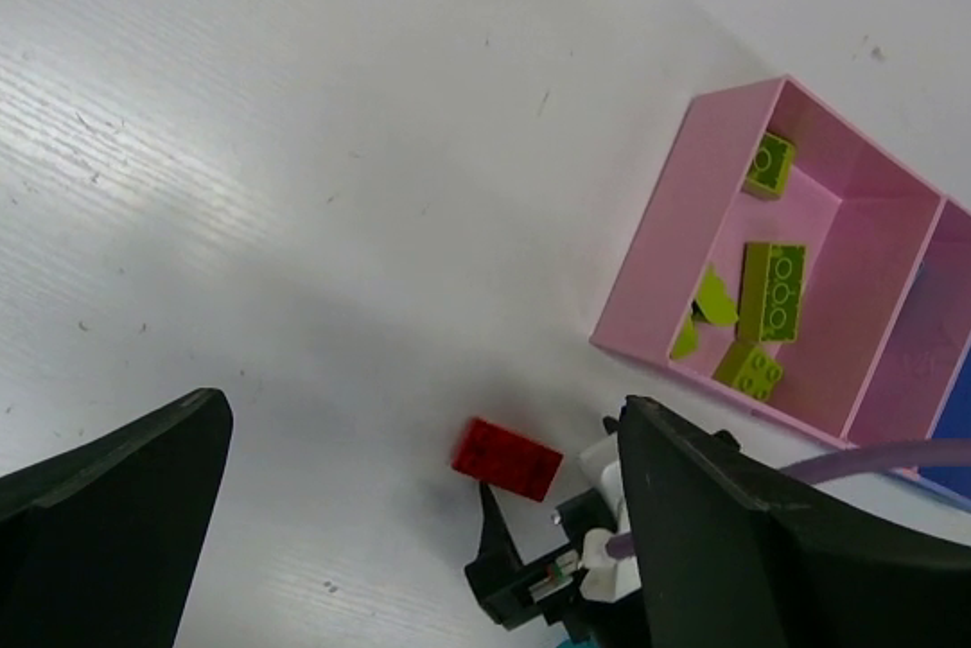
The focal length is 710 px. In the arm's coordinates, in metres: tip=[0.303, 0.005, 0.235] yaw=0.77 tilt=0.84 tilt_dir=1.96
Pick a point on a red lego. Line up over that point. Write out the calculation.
Red lego: pixel (492, 453)
Spot straight below the gripper: (262, 314)
Offset right in the image ≈ 0.127 m
Offset up in the image ≈ -0.083 m
Image right, in the arm's axes = (cos(yaw), sin(yaw)) = (cos(0.77), sin(0.77)) = (0.718, 0.696)
Image up, in the arm's axes = (-sin(yaw), cos(yaw)) = (-0.696, 0.718)
Move = offset right × image right + offset up × image up = 0.127 × (0.718, 0.696) + (-0.083) × (-0.696, 0.718) = (0.149, 0.029) m
New position = tip + move = (0.303, 0.005) + (0.149, 0.029) = (0.452, 0.034) m
Distance to move = √(0.149² + 0.029²) = 0.152 m
Lined up before moving (within 0.02 m)? 0.152 ≥ 0.02, so no
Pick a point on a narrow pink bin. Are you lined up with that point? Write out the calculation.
Narrow pink bin: pixel (903, 268)
Spot straight below the gripper: (262, 314)
Offset right in the image ≈ 0.371 m
Offset up in the image ≈ 0.025 m
Image right, in the arm's axes = (cos(yaw), sin(yaw)) = (cos(0.77), sin(0.77)) = (0.718, 0.696)
Image up, in the arm's axes = (-sin(yaw), cos(yaw)) = (-0.696, 0.718)
Move = offset right × image right + offset up × image up = 0.371 × (0.718, 0.696) + 0.025 × (-0.696, 0.718) = (0.249, 0.276) m
New position = tip + move = (0.303, 0.005) + (0.249, 0.276) = (0.552, 0.281) m
Distance to move = √(0.249² + 0.276²) = 0.372 m
Lined up (within 0.02 m)? 0.372 ≥ 0.02, so no
